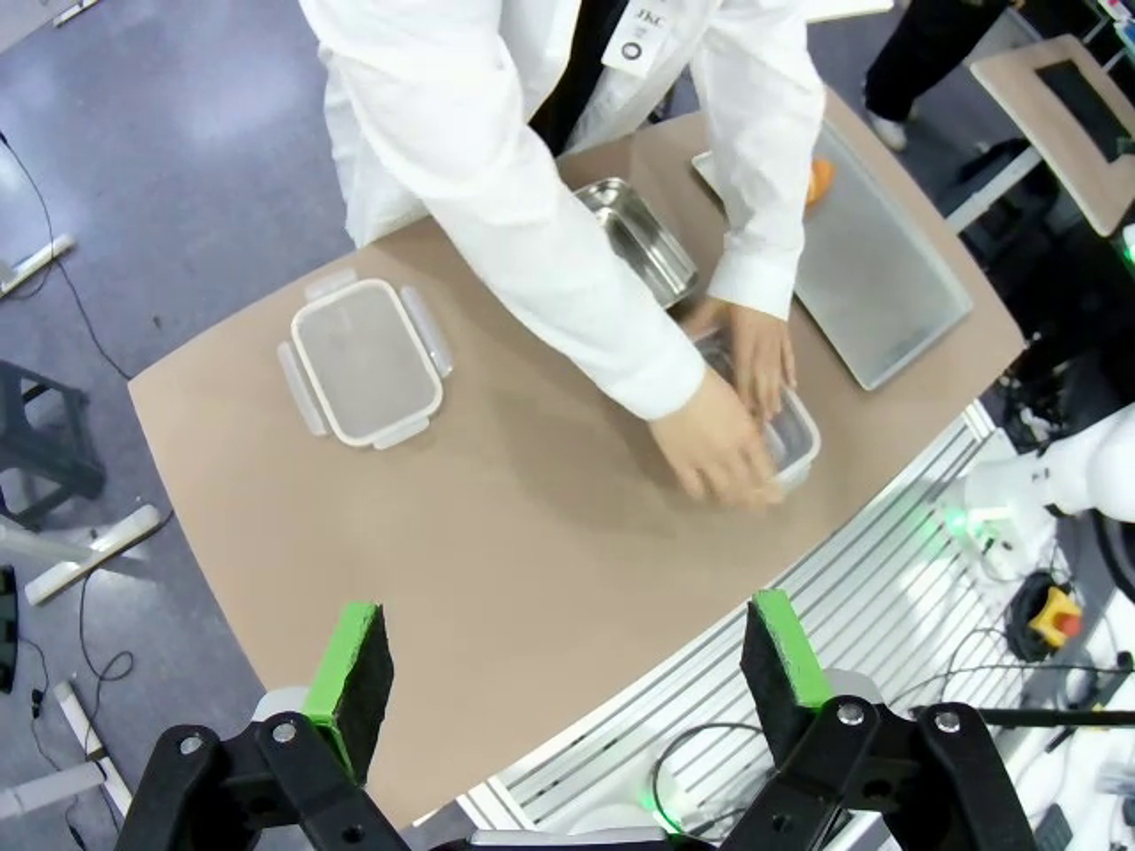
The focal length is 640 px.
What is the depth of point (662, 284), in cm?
78.7
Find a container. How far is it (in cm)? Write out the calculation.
Location: (635, 231)
Endpoints: (594, 182), (686, 295)
Apparent size = √((686 - 594)² + (295 - 182)²) = 146 px
True size ≈ 18.4 cm
Distance from the camera = focal length × true size / apparent size = 640 × 18.4 / 146 = 80.7 cm
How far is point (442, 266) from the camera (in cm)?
75.1
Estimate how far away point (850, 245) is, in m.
0.87
